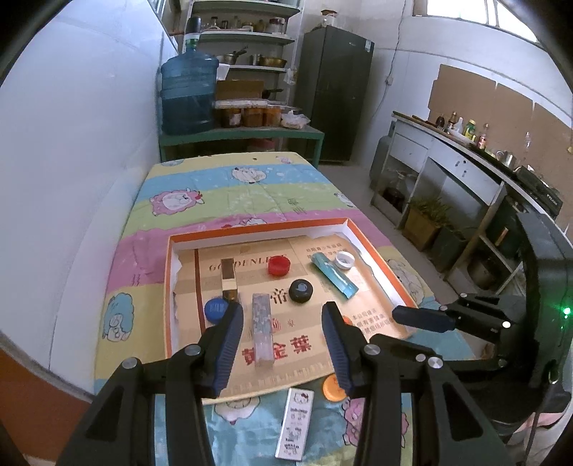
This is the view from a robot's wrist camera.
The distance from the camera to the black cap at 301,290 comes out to 11 inches.
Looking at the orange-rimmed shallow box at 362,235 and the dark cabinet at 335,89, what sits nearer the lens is the orange-rimmed shallow box.
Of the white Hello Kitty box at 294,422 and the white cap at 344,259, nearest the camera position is the white Hello Kitty box.
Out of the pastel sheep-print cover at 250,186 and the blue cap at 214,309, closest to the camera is the blue cap.
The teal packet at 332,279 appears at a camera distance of 12 inches.
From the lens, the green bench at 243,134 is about 35 inches away.
